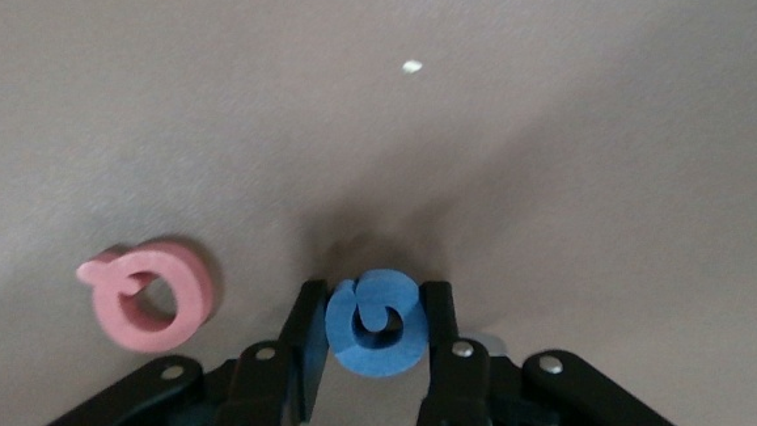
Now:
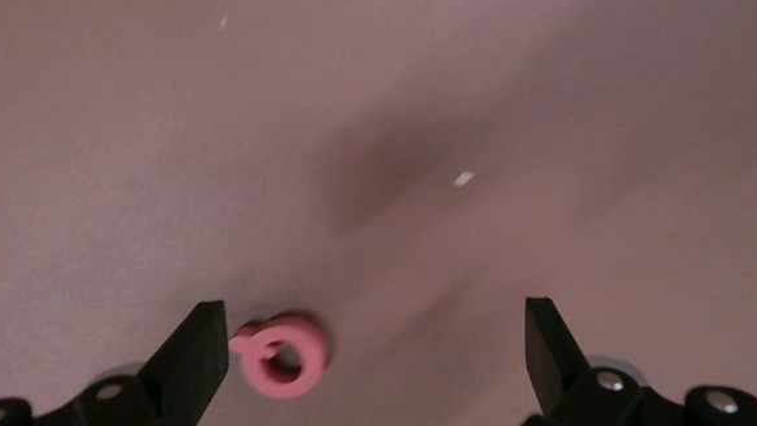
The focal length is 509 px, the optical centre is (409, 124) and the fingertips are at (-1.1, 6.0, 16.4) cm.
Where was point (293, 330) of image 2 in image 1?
[171, 259]
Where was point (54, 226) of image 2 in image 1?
out of view
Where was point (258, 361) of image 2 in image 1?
[117, 296]
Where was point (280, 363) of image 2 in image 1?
[151, 307]
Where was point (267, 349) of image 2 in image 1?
[131, 281]
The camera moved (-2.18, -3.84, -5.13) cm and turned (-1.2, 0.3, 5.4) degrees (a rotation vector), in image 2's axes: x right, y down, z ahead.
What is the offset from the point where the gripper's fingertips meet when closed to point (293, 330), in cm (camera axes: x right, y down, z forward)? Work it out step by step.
Match in image 1: (171, 259)
Lens distortion: small
Without the rotation = (171, 259) rotated by (1.2, -0.3, -5.4) degrees = (182, 270)
Parallax in x = 182 − 293 = -111 px
Pixels from centre = 182 − 409 = -227 px
Depth = (focal length × move right − pixels from centre × move ahead) ÷ parallax = (509 × (-2.18) − (-227) × (-5.13)) ÷ (-111) = (-1109.62 − 1164.51) ÷ (-111) = -2274.13 ÷ (-111) = 20.5 cm
Right of the camera = (x − centre x) × depth ÷ focal length = (293 − 409) × 20.5 ÷ 509 = -4.7 cm
Down from the camera = (y − centre y) × depth ÷ focal length = (330 − 124) × 20.5 ÷ 509 = 8.3 cm
Offset = (right, down, depth) − fingertips = (-4.7, 8.3, 20.5) − (-1.1, 6.0, 16.4) = (-3.6, 2.3, 4.1) cm
Between the fingers? no
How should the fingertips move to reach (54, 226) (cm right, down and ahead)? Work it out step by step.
Match in image 1: out of view, so can't triangulate
Estimated depth ≈ 20.2 cm
Right of the camera ≈ -14.3 cm
Down from the camera ≈ 4.1 cm
Offset = (right, down, depth) − fingertips = (-14.3, 4.1, 20.2) − (-1.1, 6.0, 16.4) = (-13.2, -1.9, 3.8) cm
Between the fingers? no
